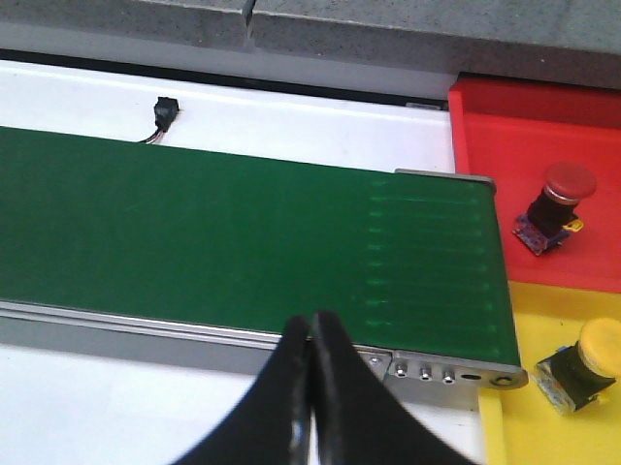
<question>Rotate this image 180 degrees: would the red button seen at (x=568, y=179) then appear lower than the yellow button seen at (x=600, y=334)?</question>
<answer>Yes.</answer>
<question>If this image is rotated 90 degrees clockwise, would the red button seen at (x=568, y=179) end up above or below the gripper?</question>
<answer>Below.</answer>
